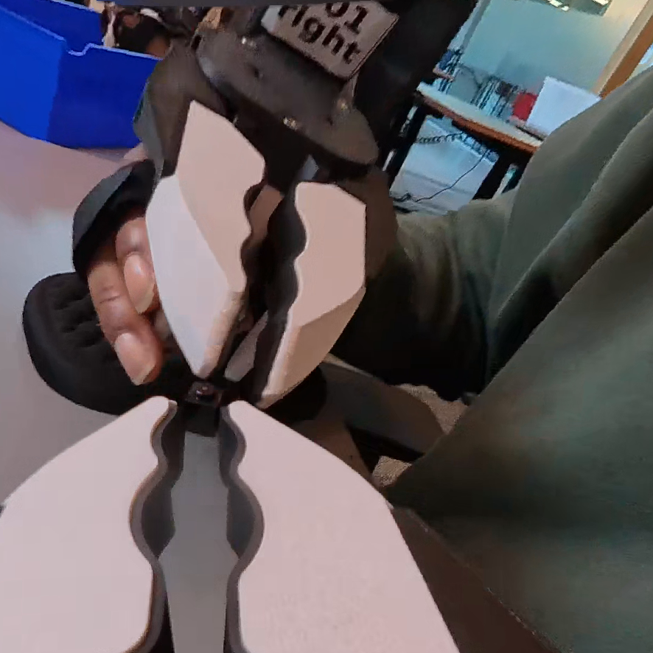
Q1. At what distance from the camera does pixel (304, 162) appear? No need to be exact. Don't use digits.
A1. twenty-two centimetres

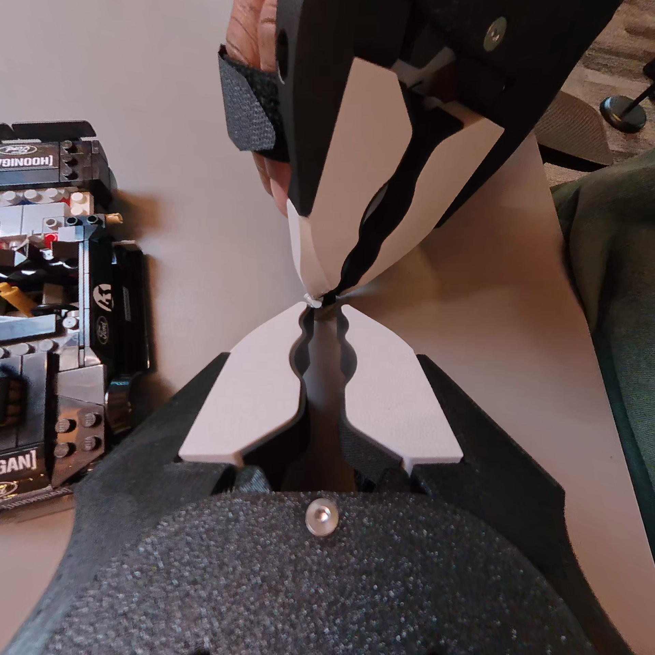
Q2. At what distance from the camera does the green garment near (616, 319) appear? No need to be exact. Don't use digits.
A2. sixteen centimetres

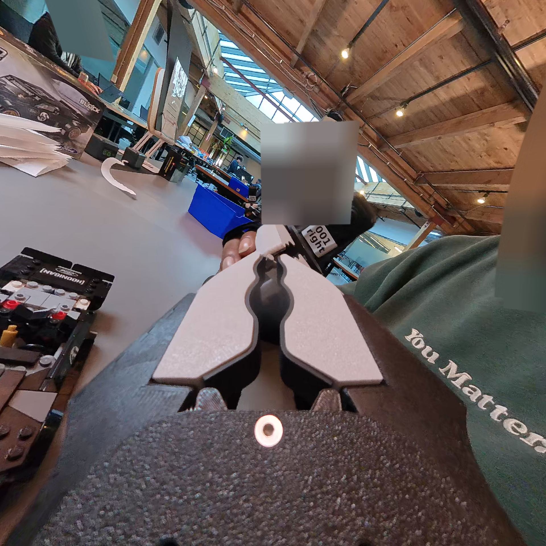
Q3. At what distance from the camera does pixel (156, 108) appear? No need to be exact. Don't use digits.
A3. ninety-five centimetres

